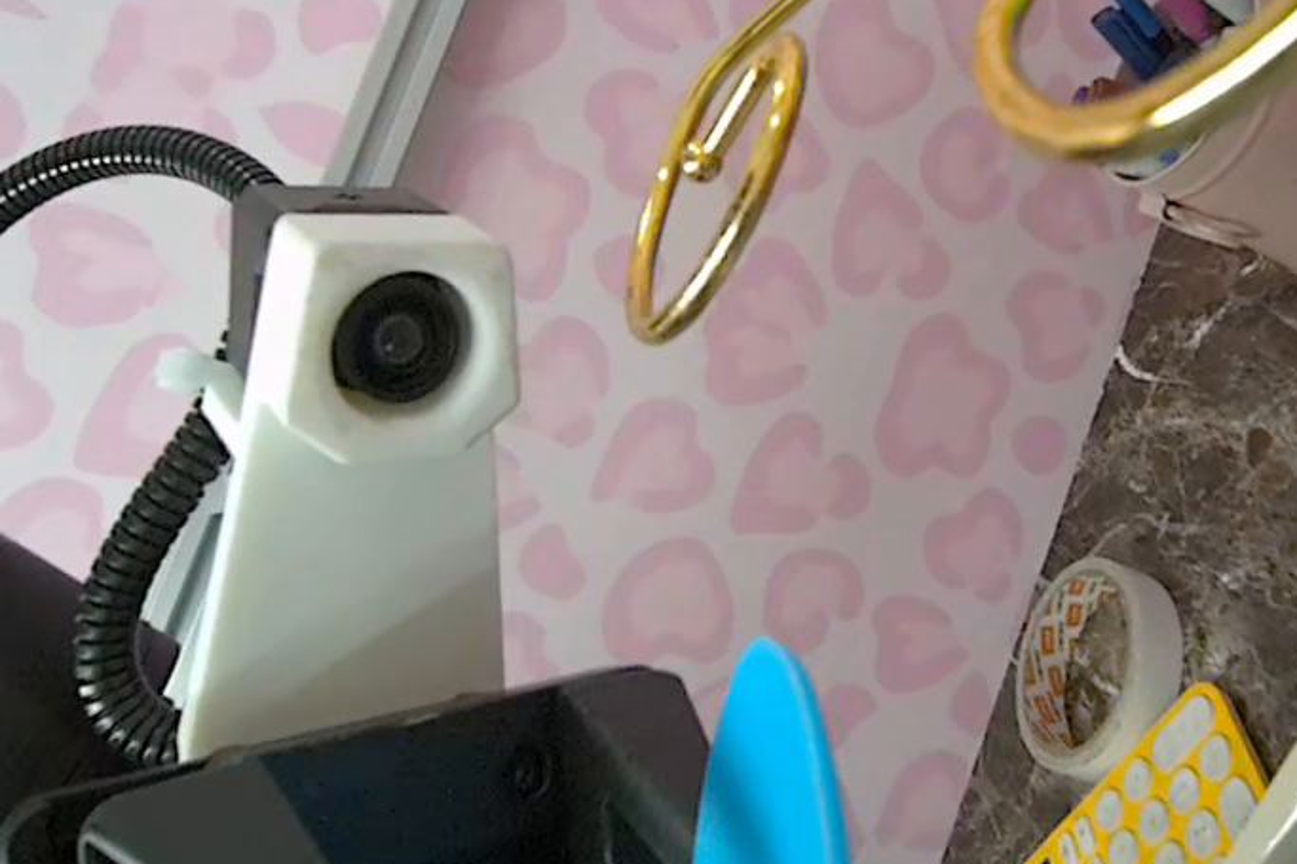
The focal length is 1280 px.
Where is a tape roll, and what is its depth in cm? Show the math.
Location: (1098, 604)
Endpoints: (1047, 768), (1144, 574)
Apparent size = sqrt((1144 - 1047)^2 + (768 - 574)^2) = 217 px
Real size: about 9.7 cm
Depth = focal length * real size / apparent size = 1280 * 9.7 / 217 = 57.2 cm
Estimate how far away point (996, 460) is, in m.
0.75
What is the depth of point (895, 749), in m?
0.73
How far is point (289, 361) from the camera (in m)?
0.18
